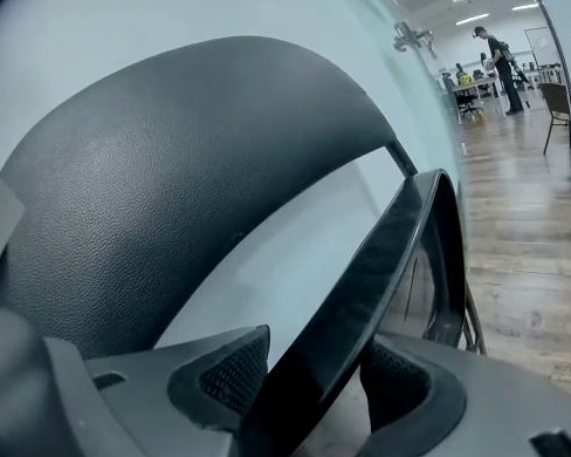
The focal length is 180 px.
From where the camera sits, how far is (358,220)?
299mm

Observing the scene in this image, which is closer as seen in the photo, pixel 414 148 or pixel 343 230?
pixel 343 230

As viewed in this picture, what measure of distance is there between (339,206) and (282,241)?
11.9 centimetres

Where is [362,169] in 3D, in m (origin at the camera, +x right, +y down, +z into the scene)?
(0.145, -0.118, 0.313)

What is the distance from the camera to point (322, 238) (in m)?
0.256

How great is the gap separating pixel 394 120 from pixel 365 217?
0.350 meters

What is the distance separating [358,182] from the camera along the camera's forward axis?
0.306m

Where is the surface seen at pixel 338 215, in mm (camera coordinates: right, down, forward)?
(85, -23, 275)

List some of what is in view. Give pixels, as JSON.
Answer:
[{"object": "backrest", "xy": [174, 171]}, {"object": "thin black seat panel", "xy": [355, 300]}]

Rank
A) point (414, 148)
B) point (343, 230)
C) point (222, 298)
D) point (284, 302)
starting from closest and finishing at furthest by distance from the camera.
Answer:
point (222, 298) < point (284, 302) < point (343, 230) < point (414, 148)

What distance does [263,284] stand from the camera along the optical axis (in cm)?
20.7

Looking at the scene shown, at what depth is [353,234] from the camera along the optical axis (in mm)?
292

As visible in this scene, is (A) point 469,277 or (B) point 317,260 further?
(A) point 469,277

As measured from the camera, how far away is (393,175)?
37.7cm

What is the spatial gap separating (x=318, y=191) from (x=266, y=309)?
7.08 inches

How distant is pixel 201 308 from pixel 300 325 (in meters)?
0.134

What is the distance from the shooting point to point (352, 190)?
29.6 cm

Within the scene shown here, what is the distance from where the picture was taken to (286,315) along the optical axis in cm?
21.7
